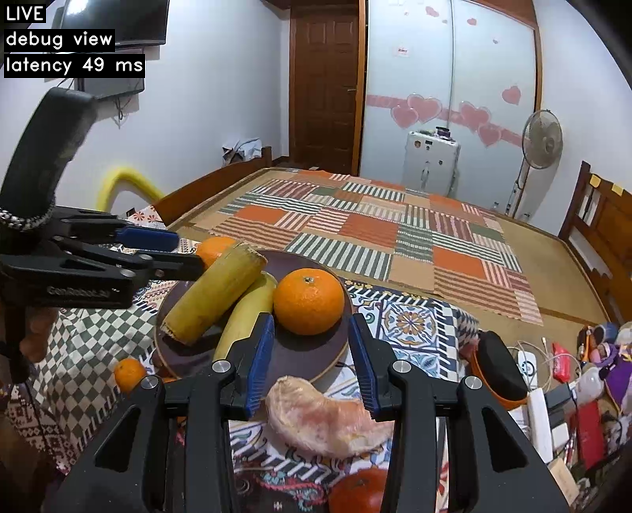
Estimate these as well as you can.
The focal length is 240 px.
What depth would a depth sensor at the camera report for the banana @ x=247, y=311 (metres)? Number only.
0.193

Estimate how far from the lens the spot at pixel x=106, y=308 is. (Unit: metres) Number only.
0.087

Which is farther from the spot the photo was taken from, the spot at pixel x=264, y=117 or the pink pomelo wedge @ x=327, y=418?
spot at pixel x=264, y=117

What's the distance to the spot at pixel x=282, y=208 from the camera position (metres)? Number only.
0.910

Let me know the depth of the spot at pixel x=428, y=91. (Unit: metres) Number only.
1.394

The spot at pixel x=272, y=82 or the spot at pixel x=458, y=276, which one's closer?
spot at pixel x=458, y=276

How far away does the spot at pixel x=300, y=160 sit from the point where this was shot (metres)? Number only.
2.785

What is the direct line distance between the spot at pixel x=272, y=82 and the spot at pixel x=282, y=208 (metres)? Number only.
2.130

